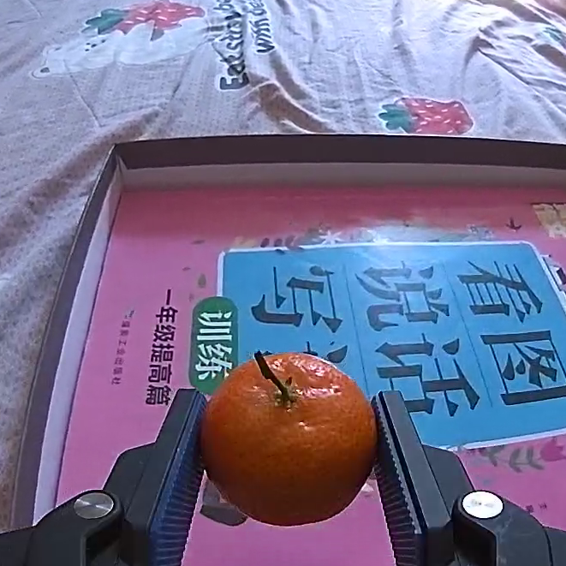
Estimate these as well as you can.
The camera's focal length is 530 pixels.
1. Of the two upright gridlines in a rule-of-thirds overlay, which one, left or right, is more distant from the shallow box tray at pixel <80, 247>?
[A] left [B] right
B
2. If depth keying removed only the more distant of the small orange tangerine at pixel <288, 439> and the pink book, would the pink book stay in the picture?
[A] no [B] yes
A
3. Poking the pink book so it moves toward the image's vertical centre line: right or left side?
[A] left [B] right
A
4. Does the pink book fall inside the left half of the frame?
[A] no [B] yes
B
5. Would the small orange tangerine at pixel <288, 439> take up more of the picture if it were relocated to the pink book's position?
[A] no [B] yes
A
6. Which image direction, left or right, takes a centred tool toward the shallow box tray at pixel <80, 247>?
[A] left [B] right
A
